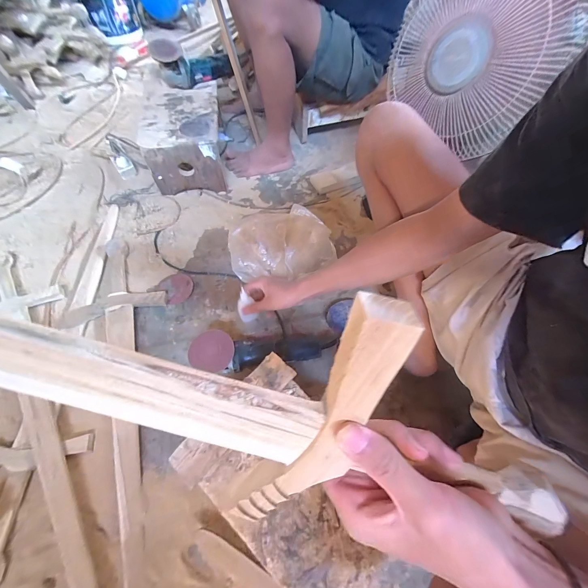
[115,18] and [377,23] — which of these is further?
[115,18]

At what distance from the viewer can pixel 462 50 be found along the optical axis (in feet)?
1.69

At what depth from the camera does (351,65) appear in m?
0.81

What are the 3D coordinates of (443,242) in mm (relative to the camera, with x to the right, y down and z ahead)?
(204, -70, 375)

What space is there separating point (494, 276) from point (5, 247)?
48.57 inches

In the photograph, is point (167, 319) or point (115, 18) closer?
point (167, 319)

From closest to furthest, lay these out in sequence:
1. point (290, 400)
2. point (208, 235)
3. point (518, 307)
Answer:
point (290, 400)
point (518, 307)
point (208, 235)

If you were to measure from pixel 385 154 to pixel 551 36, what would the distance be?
0.32 meters

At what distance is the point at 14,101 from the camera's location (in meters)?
1.14

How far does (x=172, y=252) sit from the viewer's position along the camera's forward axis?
0.82 metres

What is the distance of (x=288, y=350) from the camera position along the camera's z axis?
25.82 inches

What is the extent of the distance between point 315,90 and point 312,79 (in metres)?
0.08

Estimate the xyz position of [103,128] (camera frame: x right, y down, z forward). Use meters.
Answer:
(-0.756, -0.656, 1.097)

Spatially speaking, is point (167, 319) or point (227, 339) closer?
point (227, 339)

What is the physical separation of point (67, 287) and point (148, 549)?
25.69 inches

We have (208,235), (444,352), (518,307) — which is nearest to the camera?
(518,307)

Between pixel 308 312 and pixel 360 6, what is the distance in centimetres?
81.9

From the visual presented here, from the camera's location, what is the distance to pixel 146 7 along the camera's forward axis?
1.74 metres

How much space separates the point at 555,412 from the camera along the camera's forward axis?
0.986 feet

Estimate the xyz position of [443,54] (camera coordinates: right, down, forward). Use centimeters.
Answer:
(28.7, -46.1, 53.0)

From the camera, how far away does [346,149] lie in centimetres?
106.3

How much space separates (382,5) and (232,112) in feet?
2.17

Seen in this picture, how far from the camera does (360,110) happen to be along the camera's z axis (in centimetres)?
104.6
